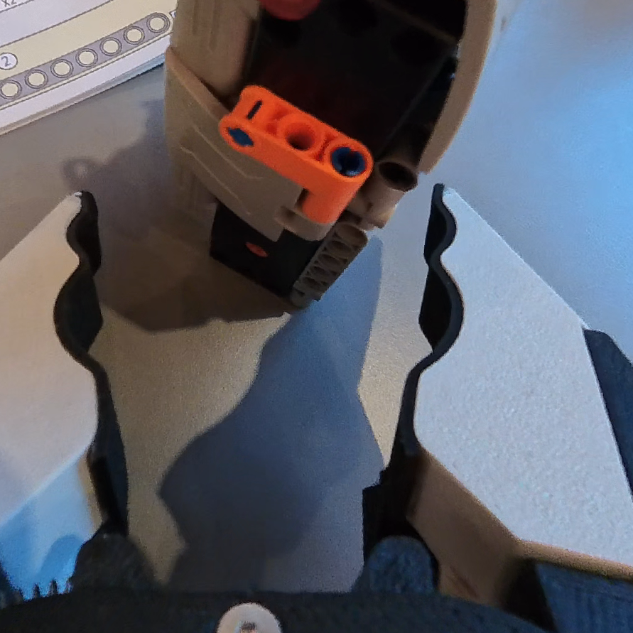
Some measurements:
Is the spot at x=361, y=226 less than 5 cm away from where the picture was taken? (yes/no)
no

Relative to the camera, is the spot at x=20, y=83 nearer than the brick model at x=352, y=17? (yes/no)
no

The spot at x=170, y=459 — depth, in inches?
5.6 in

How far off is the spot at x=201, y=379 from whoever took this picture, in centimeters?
14.9 cm

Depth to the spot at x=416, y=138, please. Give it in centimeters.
8.3 cm

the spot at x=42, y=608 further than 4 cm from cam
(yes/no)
yes

